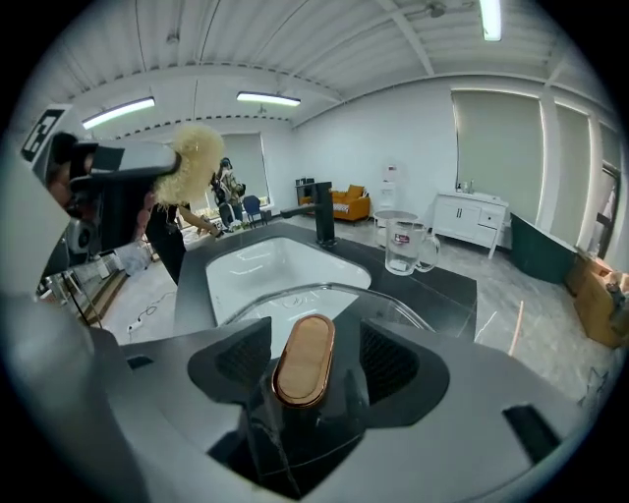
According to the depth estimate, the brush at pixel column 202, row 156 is 0.11 meters from the camera.
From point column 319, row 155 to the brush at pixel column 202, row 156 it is 4.16 meters.
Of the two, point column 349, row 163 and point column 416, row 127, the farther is point column 349, row 163.
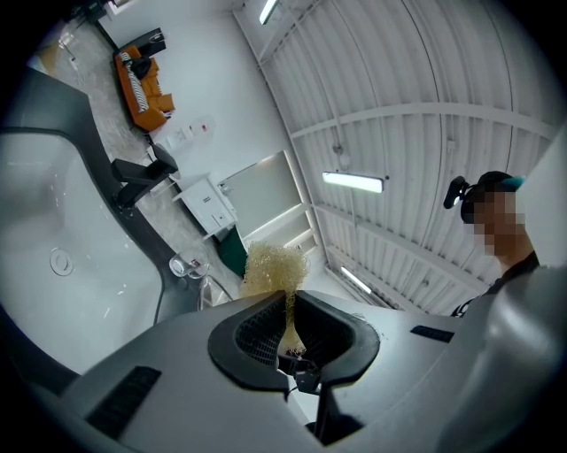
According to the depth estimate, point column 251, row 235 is 3.51 meters from the camera.
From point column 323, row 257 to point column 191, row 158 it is 5.20 meters.
